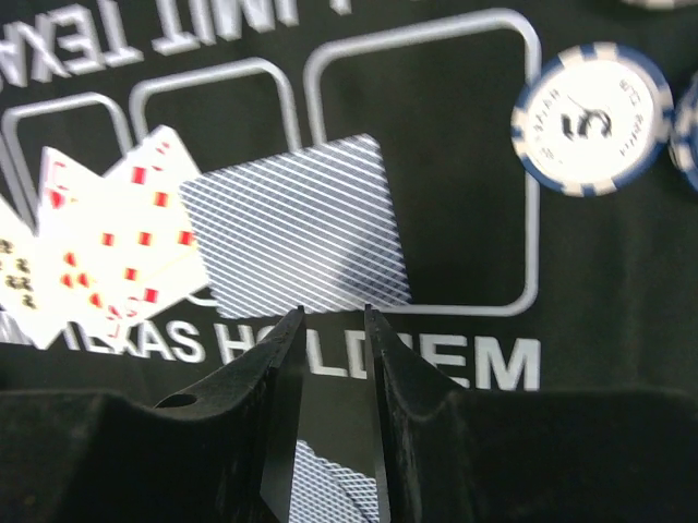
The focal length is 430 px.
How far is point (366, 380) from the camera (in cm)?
17.8
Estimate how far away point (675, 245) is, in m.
0.124
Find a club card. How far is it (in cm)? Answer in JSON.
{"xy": [39, 316], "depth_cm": 23.8}
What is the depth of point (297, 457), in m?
0.206
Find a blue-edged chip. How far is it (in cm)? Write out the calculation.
Location: (592, 122)
Edges: (542, 71), (645, 169)
Size in pixels = √((645 - 542)² + (169 - 71)²) = 142 px
Real size ≈ 4.0 cm
Distance = focal length · real size / size in pixels = 430 · 4.0 / 142 = 12.1 cm
